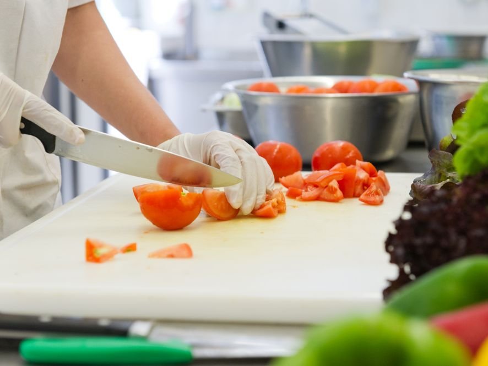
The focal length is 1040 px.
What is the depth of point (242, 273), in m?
1.082
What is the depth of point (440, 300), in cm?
76.6
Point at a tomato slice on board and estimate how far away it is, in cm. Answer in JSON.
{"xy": [170, 208], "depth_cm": 122.2}
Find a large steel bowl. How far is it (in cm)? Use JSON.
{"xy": [330, 115], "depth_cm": 159.2}
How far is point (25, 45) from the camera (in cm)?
143.3
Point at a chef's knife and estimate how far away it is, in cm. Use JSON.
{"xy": [131, 158], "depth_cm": 130.2}
